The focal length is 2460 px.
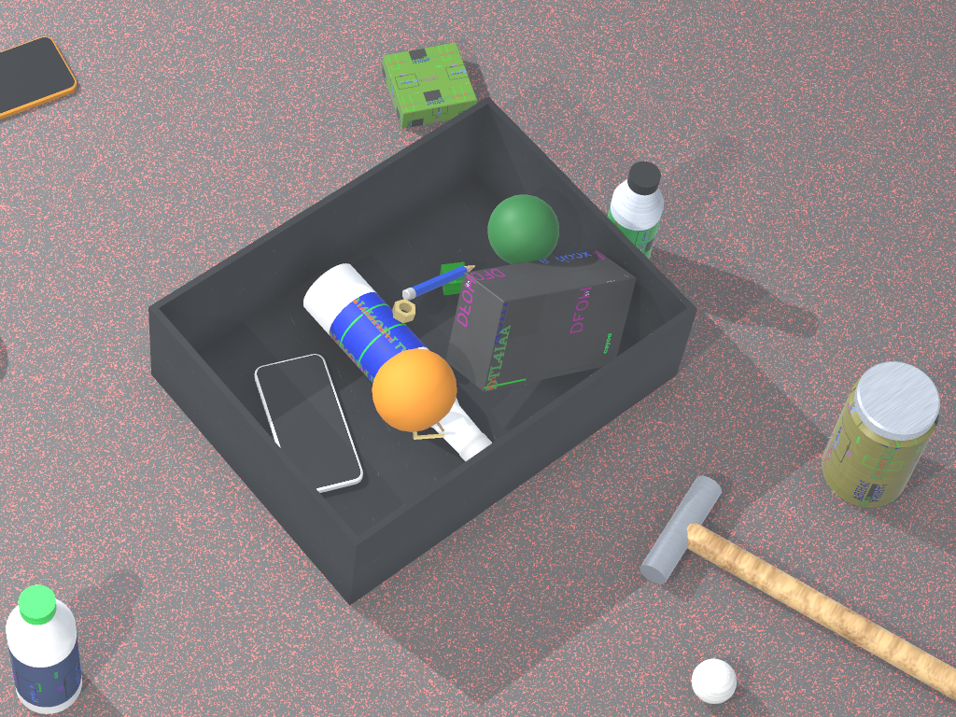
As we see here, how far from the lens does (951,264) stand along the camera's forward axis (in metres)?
2.455

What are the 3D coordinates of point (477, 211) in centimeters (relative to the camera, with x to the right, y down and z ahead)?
(0.0, -14.6, 243.1)

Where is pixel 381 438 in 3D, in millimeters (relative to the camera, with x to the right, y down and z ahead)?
(-90, 74, 2290)

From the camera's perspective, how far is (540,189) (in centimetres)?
236.2

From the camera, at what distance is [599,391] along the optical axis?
2.239 metres

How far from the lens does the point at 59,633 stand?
6.628 feet

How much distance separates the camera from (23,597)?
1996 millimetres

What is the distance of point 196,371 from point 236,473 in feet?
0.394

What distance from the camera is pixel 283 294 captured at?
2.356 metres

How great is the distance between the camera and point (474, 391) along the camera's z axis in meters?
2.325

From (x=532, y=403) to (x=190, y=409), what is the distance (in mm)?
322

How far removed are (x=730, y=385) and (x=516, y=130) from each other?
0.319 meters

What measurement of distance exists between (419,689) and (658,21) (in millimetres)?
803

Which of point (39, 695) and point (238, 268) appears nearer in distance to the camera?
point (39, 695)

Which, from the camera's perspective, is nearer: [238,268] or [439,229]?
[238,268]

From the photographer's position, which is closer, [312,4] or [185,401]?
[185,401]

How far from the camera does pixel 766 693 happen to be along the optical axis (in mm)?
2196

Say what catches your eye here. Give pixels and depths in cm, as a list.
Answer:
- jar (880,434): 219.2 cm
- pencil (436,282): 232.9 cm
